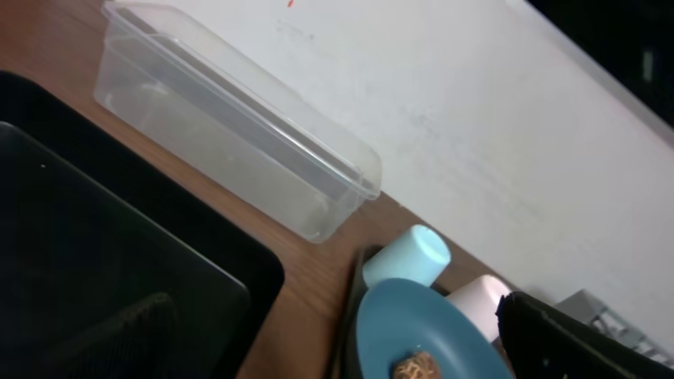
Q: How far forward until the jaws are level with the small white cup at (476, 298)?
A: 21.9 centimeters
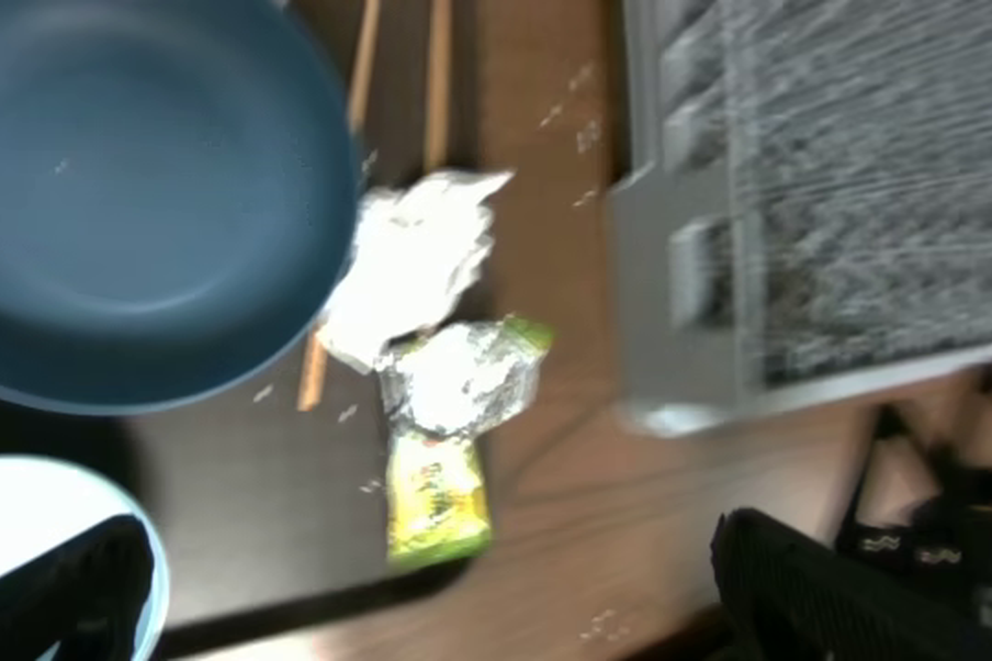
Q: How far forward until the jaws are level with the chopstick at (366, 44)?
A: 29.3 centimeters
